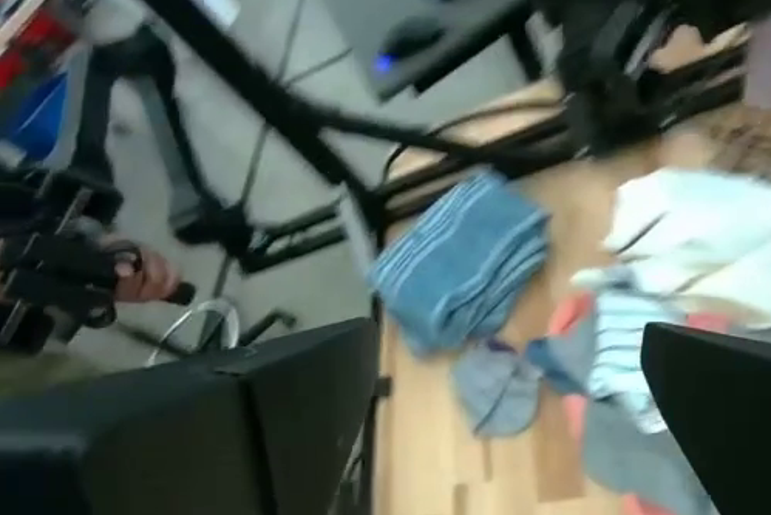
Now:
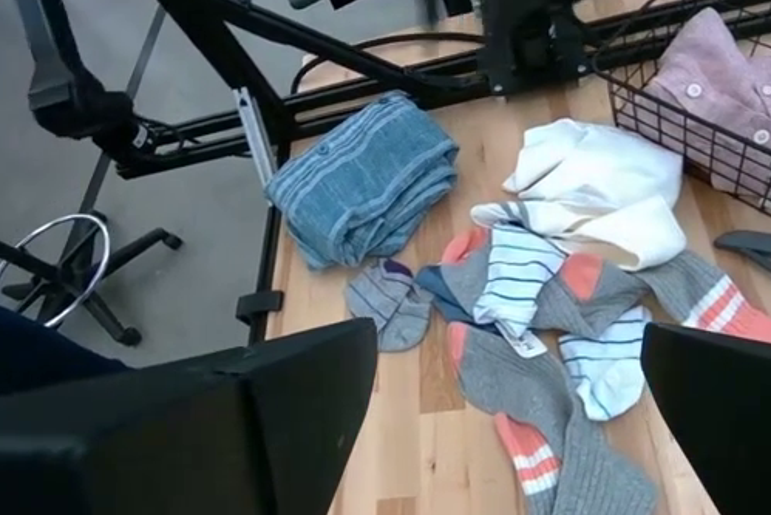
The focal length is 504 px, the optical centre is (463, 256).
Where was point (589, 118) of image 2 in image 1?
[684, 167]
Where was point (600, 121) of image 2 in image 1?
[697, 169]
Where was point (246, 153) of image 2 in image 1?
[347, 242]
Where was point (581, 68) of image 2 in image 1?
[671, 117]
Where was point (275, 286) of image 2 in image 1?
[383, 372]
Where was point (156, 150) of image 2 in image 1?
[269, 249]
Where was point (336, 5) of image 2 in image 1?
[419, 89]
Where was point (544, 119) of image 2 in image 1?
[637, 175]
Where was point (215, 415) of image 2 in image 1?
on the gripper
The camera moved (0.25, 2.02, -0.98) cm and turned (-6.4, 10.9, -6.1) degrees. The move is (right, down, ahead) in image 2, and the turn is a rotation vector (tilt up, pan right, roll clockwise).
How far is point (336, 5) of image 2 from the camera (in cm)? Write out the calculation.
Match in image 1: (419, 89)
Lens distortion: small
Corrected for the turn = (419, 89) rotated by (6.4, -10.9, 6.1) degrees = (338, 7)
Shift in x = 338 - 336 = 2 px, too small to triangulate
Estimated depth ≈ 82.1 cm
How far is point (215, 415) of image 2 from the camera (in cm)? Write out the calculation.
Match in image 1: it moves with the camera, so can't triangulate
Estimated depth ≈ 5.2 cm
